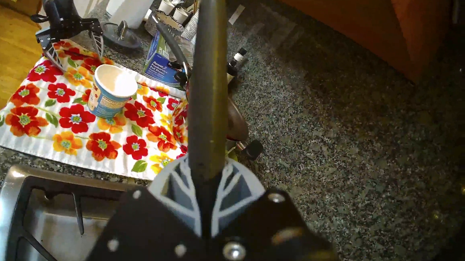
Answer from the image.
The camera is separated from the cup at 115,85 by 40.5 cm.
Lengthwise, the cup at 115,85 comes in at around 11.3 cm.
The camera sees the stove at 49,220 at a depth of 22.3 cm.
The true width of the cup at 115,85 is 7.7 cm.
